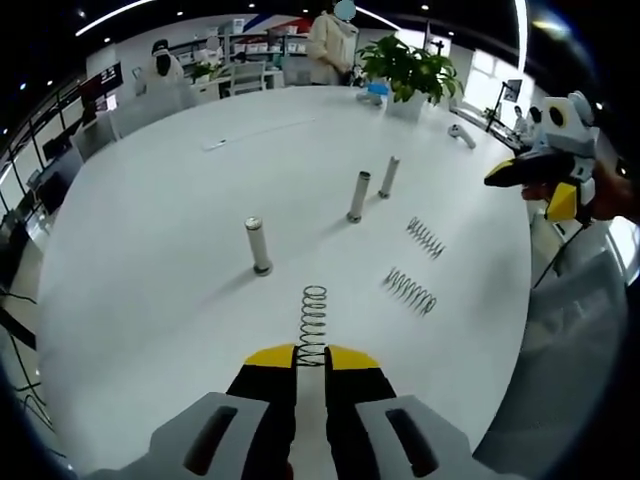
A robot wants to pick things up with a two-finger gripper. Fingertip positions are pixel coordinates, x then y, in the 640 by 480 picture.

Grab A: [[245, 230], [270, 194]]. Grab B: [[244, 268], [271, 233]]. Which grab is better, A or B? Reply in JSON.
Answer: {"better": "B", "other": "misses"}

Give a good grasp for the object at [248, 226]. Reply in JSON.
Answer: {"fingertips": [[252, 274], [264, 229]]}

